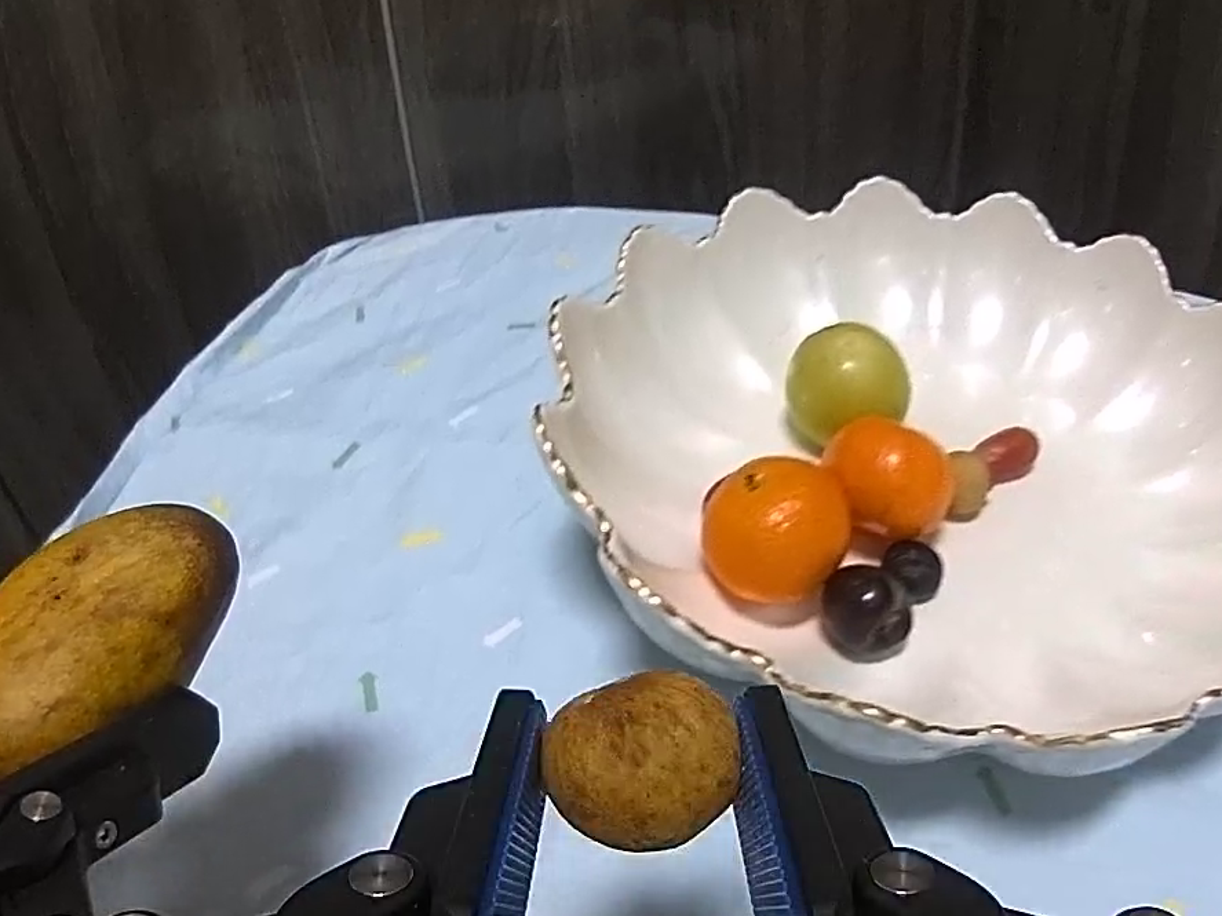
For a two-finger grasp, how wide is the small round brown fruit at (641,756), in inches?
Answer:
1 inch
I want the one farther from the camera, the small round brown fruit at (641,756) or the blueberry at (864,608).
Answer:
the blueberry
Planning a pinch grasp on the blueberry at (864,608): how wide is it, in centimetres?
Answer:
3 centimetres
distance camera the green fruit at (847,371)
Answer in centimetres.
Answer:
29 centimetres
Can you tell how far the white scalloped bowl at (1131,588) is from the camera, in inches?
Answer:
10 inches
